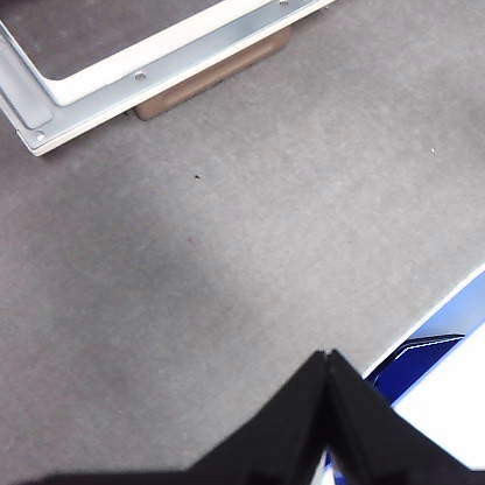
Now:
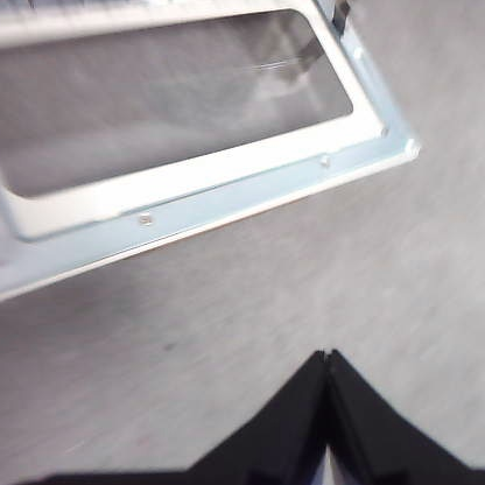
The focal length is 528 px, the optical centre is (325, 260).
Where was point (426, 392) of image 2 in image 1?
[433, 183]
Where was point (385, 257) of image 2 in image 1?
[377, 79]
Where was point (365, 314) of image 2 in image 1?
[363, 129]
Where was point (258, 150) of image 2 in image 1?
[225, 7]
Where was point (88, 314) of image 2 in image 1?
[131, 164]
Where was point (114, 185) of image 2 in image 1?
[116, 58]
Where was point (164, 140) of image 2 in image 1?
[164, 30]
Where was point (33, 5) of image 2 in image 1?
out of view
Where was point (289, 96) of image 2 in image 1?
out of view
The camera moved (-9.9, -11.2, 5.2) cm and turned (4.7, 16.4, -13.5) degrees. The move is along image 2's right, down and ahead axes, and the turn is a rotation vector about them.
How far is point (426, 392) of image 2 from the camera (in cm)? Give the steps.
Same point in image 1: (433, 183)
Lens distortion: small
With the camera's turn undone = (433, 183) rotated by (-4.7, -16.4, 13.5) degrees = (291, 237)
Disparity in y = 237 - 392 = -155 px
Pixels from centre = 237 - 260 = -23 px
Depth = (focal length * move down - pixels from centre * move ahead) / disparity = (528 * (-11.2) - (-23) * 5.2) / (-155) = (-5913.6 - (-119.6)) / (-155) = -5794 / (-155) = 37.4 cm
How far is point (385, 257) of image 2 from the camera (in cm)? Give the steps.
Same point in image 1: (377, 79)
Lens distortion: small
With the camera's turn undone = (377, 79) rotated by (-4.7, -16.4, 13.5) degrees = (262, 125)
Disparity in y = 125 - 257 = -132 px
Pixels from centre = 125 - 260 = -135 px
Depth = (focal length * move down - pixels from centre * move ahead) / disparity = (528 * (-11.2) - (-135) * 5.2) / (-132) = (-5913.6 - (-702)) / (-132) = -5211.6 / (-132) = 39.5 cm
